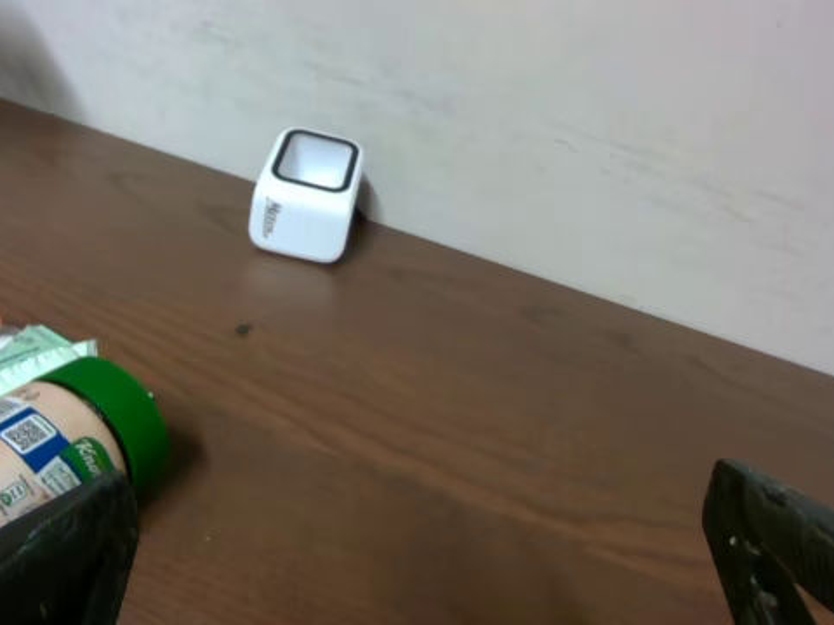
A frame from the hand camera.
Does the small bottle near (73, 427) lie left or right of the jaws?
left
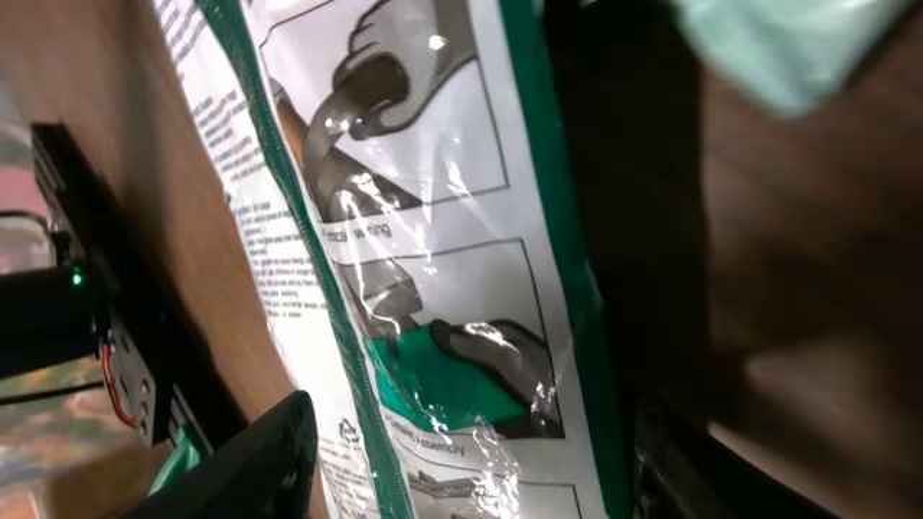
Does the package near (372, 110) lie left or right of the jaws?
left
